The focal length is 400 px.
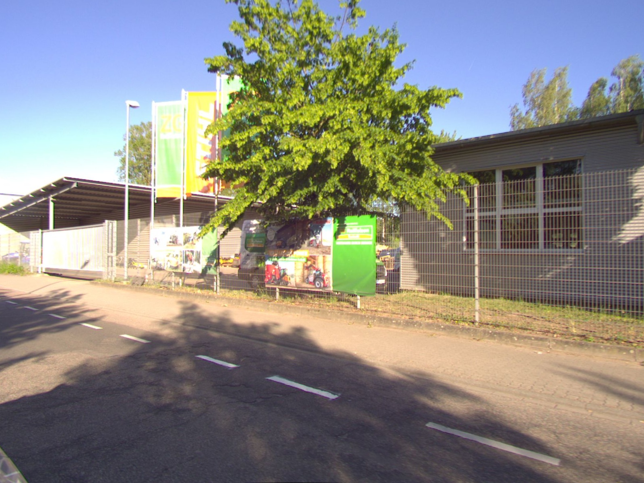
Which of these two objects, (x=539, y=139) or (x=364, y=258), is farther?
(x=539, y=139)

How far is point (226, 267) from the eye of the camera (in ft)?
38.3

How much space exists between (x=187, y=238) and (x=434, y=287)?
802 cm

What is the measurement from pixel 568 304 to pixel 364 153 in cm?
702

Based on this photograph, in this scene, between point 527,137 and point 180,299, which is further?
point 180,299

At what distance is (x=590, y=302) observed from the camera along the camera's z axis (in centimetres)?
1012

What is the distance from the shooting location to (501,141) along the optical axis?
11.0 meters

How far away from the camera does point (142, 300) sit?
12.8 meters

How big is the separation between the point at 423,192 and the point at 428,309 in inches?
119

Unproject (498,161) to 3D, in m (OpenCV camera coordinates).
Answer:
(4.90, -2.18, 11.49)

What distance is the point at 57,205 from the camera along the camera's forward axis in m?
31.0

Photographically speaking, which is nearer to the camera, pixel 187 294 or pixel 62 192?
pixel 187 294

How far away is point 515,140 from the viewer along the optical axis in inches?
433

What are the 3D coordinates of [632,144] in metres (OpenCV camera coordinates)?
(7.11, -2.16, 9.69)

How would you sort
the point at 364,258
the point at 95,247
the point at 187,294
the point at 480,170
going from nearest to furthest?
the point at 364,258 → the point at 480,170 → the point at 187,294 → the point at 95,247

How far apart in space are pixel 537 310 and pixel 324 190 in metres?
5.82

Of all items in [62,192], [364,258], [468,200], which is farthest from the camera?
[62,192]

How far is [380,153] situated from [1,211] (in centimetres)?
3848

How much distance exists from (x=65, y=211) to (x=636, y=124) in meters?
39.9

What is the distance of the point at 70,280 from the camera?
21.1m

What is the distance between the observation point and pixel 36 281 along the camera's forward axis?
67.4 ft

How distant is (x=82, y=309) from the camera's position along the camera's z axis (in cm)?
1141

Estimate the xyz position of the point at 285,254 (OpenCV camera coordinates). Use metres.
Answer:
(-0.93, 0.33, 10.18)
